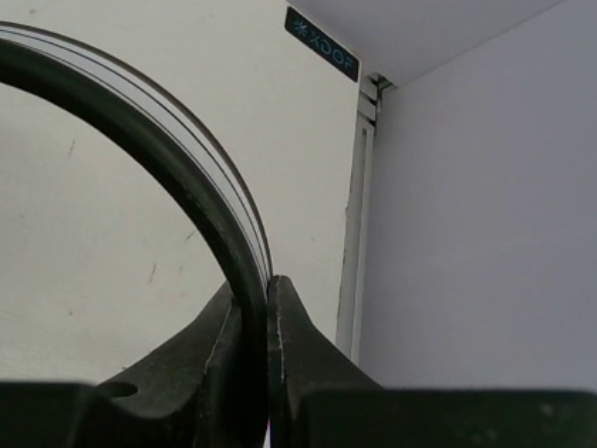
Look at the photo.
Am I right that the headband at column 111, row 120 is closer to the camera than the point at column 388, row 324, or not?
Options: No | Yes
Yes
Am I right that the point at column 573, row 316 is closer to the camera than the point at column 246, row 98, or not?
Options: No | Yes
Yes
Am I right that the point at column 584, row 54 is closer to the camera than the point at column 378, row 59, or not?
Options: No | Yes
Yes
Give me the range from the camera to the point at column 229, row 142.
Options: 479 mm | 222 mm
479 mm
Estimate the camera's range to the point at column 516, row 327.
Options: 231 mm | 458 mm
458 mm
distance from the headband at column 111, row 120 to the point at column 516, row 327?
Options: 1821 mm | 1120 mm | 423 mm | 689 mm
423 mm
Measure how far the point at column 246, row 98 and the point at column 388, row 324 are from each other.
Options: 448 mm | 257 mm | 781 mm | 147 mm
257 mm
